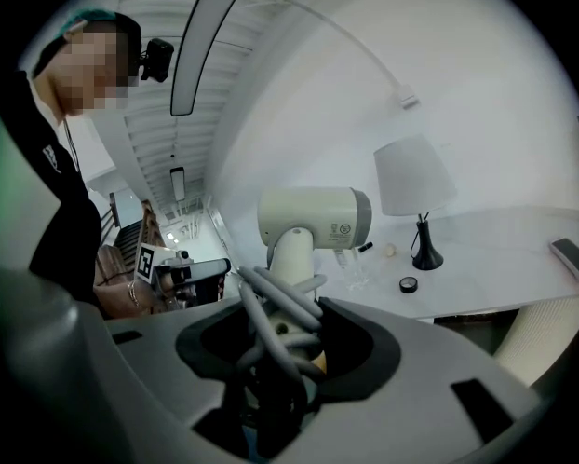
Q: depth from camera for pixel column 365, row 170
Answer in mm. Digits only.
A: 671
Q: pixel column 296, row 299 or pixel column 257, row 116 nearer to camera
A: pixel column 296, row 299
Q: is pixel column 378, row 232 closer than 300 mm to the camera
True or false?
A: False.
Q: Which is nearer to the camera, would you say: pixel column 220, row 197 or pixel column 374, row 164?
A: pixel column 374, row 164
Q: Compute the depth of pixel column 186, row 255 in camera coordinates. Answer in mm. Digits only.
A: 250
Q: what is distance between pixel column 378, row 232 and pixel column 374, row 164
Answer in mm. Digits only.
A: 379
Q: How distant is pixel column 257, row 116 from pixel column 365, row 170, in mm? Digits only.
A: 1057
